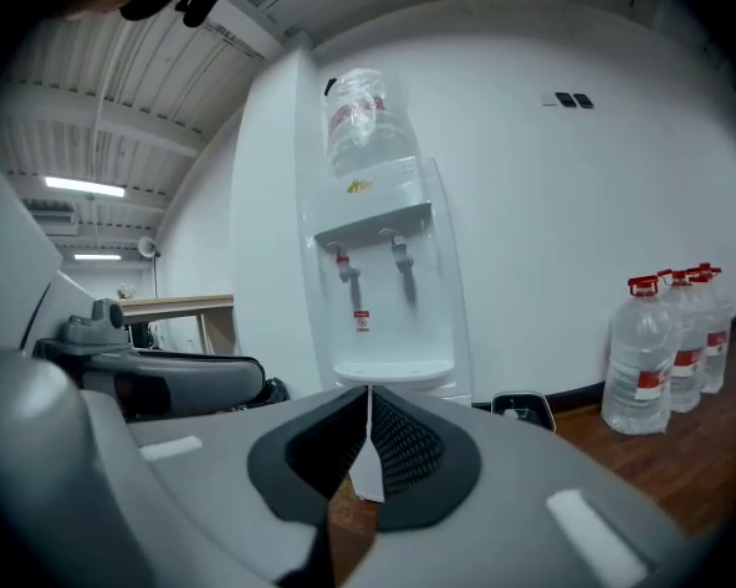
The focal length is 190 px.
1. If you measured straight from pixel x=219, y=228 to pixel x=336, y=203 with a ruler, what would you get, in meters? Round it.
around 1.65 m
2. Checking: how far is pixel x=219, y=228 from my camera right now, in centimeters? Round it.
around 136 cm
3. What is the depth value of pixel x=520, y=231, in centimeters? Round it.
around 53 cm
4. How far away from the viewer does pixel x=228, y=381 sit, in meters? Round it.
around 0.08 m
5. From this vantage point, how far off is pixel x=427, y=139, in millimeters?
around 635 mm
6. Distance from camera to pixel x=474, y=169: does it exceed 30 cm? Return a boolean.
true
